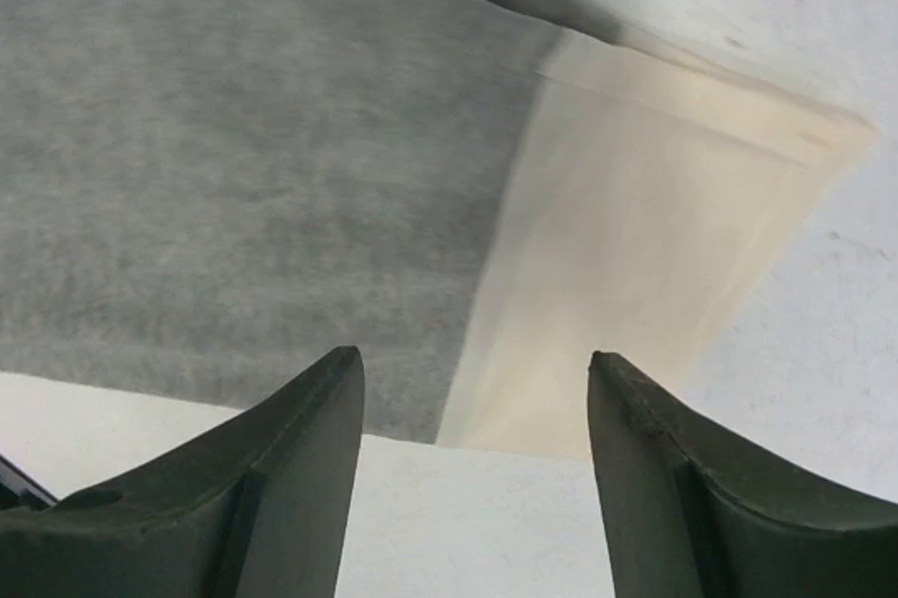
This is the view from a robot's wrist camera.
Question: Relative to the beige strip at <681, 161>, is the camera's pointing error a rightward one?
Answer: no

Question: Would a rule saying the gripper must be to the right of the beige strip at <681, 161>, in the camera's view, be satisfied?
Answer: no

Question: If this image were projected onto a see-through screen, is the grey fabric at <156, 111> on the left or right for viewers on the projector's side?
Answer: left

